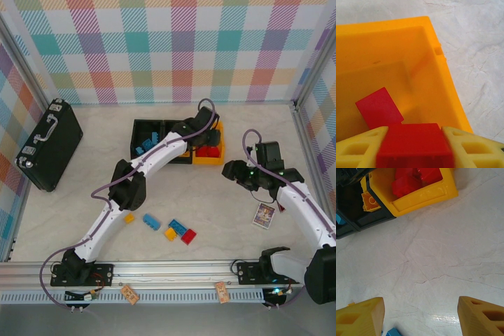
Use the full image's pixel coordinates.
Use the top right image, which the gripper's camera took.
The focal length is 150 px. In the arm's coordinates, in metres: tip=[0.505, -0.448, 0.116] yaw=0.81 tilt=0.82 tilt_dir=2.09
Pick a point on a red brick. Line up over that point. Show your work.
Red brick: pixel (414, 142)
Where the gripper would land: (414, 134)
Offset right in the image ≈ -0.007 m
Offset up in the image ≈ -0.003 m
Image right, in the arm's axes = (cos(yaw), sin(yaw)) = (cos(0.81), sin(0.81)) = (0.689, 0.724)
Image up, in the arm's axes = (-sin(yaw), cos(yaw)) = (-0.724, 0.689)
Move = offset right × image right + offset up × image up = -0.007 × (0.689, 0.724) + (-0.003) × (-0.724, 0.689) = (-0.003, -0.007) m
New position = tip + move = (0.505, -0.448) + (-0.003, -0.007) = (0.502, -0.455) m
Distance to move = √((-0.003)² + (-0.007)²) = 0.008 m
Lined up to begin with (within 0.02 m)? 0.008 < 0.02, so yes
